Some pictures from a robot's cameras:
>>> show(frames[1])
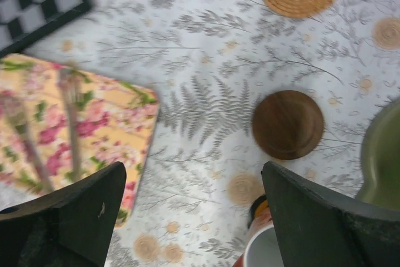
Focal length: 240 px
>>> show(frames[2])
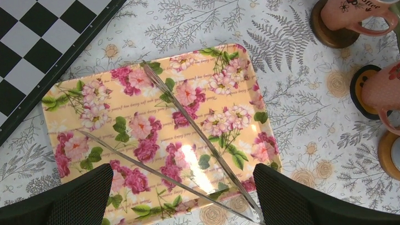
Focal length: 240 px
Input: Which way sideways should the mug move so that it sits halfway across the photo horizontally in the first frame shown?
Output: left
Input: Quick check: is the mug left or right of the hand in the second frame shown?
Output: right
